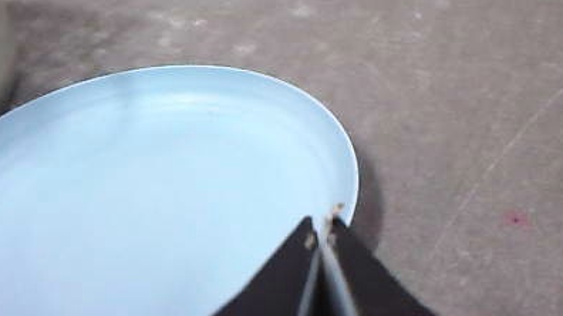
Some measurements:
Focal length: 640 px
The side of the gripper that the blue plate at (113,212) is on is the left.
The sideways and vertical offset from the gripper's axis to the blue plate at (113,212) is 9.8cm left and 8.3cm down.
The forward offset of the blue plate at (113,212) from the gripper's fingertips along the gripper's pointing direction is 15.0cm.
